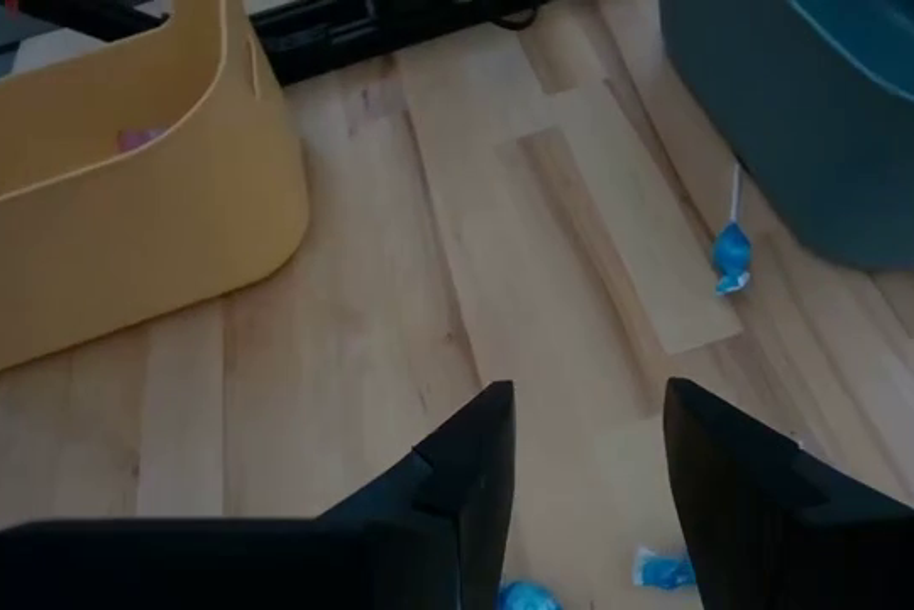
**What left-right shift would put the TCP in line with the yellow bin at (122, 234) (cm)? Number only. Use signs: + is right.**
-19.9

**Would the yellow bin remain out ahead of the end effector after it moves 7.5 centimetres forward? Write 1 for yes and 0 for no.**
1

